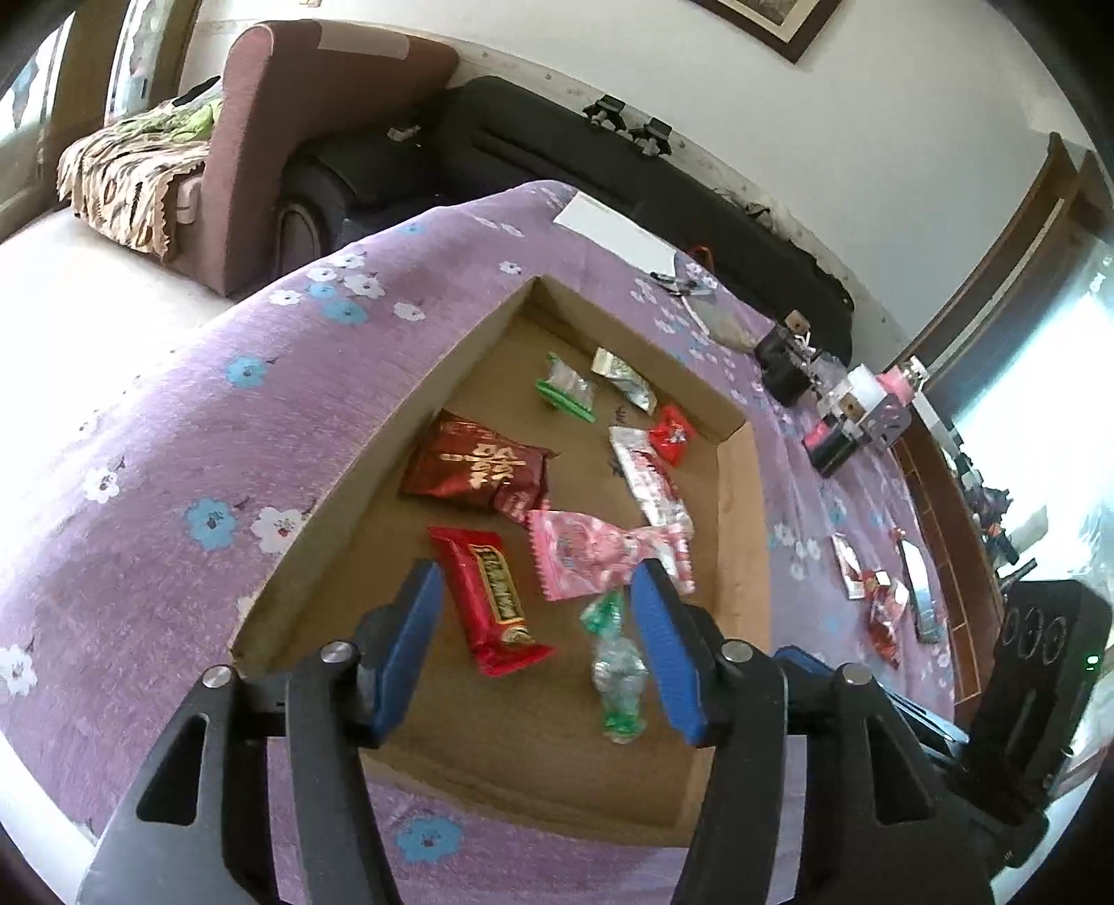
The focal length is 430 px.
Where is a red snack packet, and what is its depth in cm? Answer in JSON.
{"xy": [473, 564], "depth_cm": 16.2}
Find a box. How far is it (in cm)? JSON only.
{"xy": [516, 746], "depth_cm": 14.0}
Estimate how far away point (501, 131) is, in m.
1.191
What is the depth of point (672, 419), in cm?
30.3
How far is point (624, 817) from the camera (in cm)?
13.5
